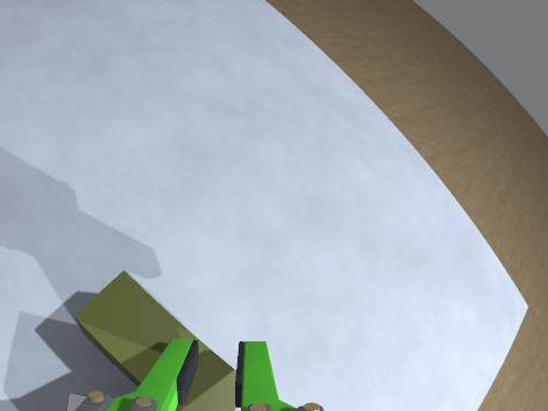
Taken left-right from the claw, the block at (145, 339) is located 3 cm to the left.
Compared with the fingertips, the spot at (337, 386) sits off to the side by 7 cm to the right.
In the photo, the spot at (27, 242) is found to the left of the gripper.
The planar move that aligns the end effector with the spot at (33, 233) is 12 cm to the left and 5 cm up.
Counting only the direction the gripper points, the spot at (337, 386) is ahead of the jaw tips by 6 cm.
